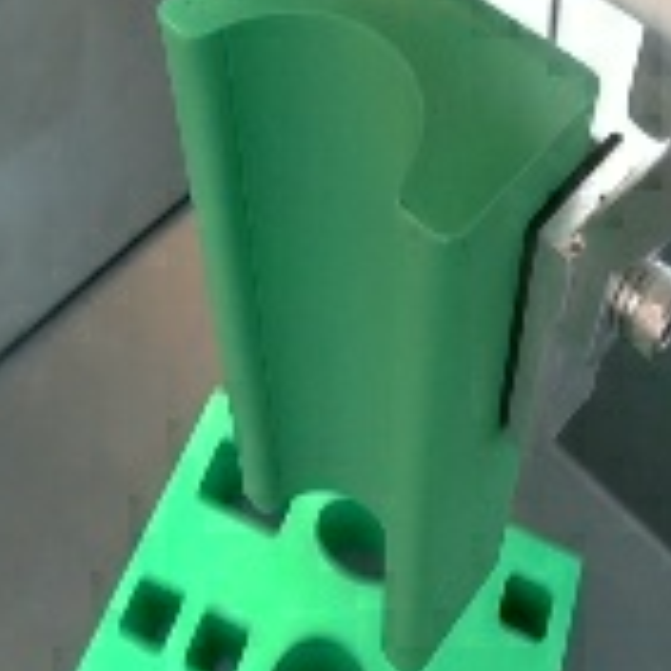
pixel (221, 230) observed depth: 145 mm
pixel (273, 69) vs pixel (111, 259) nearer camera: pixel (273, 69)
pixel (663, 454) → pixel (111, 259) length: 406 mm
